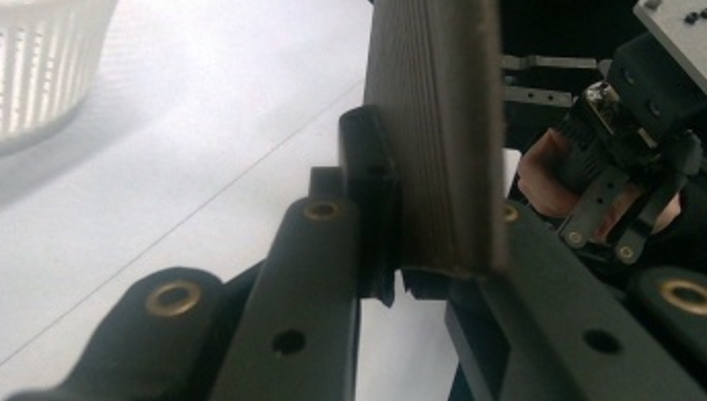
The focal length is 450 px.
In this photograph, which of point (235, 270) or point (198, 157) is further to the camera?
point (198, 157)

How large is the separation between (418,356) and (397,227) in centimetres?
23.6

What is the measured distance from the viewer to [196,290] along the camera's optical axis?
0.065 meters

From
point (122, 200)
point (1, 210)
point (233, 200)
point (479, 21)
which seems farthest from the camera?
point (233, 200)

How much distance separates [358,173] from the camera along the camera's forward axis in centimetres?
9.0

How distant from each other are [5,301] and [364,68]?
13.96 inches

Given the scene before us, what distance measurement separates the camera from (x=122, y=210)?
235 mm

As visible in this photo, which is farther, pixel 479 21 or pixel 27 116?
pixel 27 116

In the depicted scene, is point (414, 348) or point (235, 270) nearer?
point (235, 270)

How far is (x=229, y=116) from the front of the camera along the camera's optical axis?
31.1cm

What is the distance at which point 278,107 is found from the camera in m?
0.346

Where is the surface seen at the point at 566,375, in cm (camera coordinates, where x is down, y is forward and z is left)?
(2.0, 5.2, -2.5)

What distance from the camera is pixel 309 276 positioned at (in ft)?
0.219

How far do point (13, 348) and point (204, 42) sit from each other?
0.237m

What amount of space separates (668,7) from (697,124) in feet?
0.185

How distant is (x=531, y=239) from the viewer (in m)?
0.074

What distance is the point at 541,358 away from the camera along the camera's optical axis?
0.182 ft

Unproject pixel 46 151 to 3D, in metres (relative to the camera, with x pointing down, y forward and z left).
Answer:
(-0.025, 0.226, 0.157)

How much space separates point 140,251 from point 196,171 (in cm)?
6.4

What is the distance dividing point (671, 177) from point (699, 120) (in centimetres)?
2.9

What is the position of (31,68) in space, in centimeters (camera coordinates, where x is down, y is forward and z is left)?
(-5.4, 18.2, 13.3)

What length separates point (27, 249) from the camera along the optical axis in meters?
0.200

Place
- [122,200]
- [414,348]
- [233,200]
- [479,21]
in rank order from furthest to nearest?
[414,348] > [233,200] > [122,200] > [479,21]
